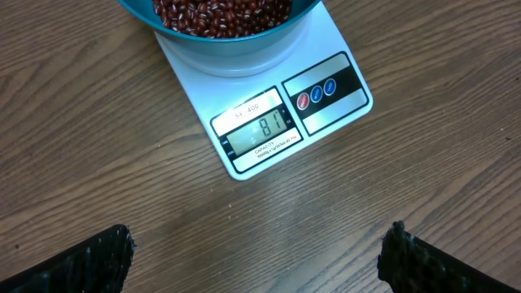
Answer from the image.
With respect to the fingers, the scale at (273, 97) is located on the right.
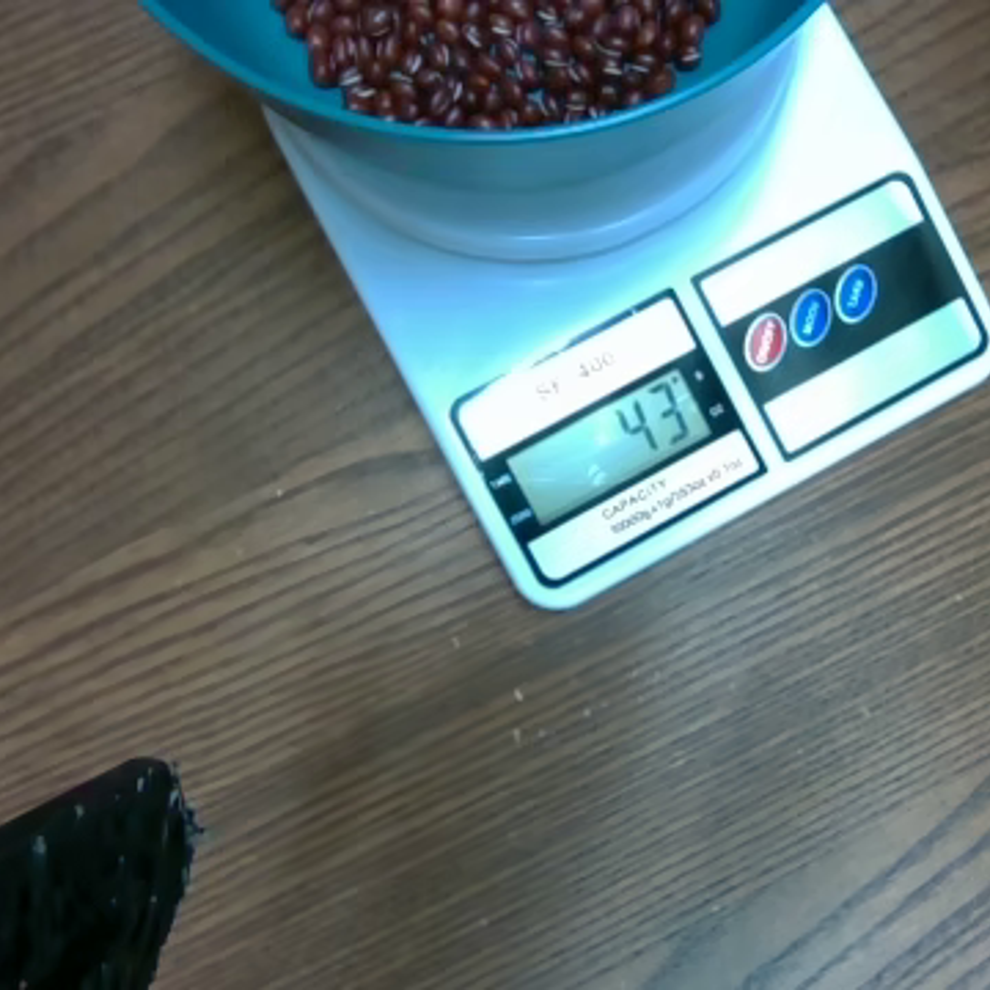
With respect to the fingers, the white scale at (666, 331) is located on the right.
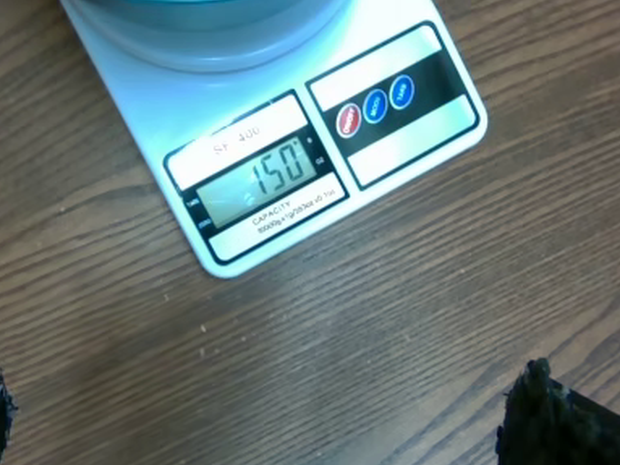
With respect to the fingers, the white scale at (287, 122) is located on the right.
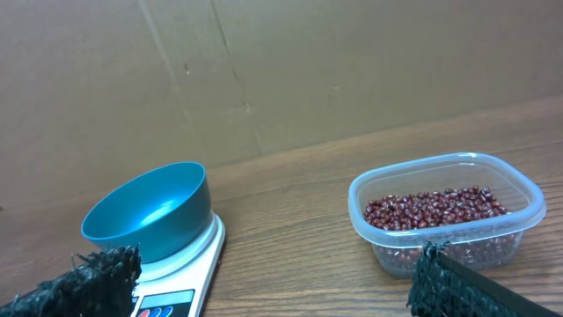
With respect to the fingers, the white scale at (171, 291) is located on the left.
